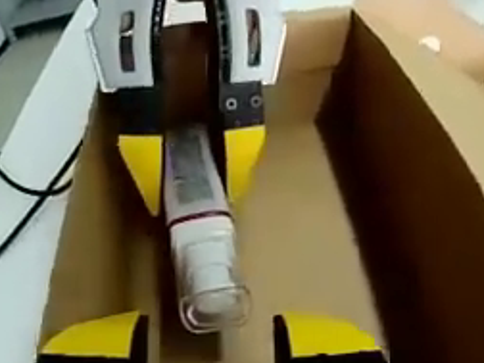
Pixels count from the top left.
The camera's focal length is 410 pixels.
Jaw opening for the bottle? (in centimetres) Answer in JSON.
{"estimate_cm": 3}

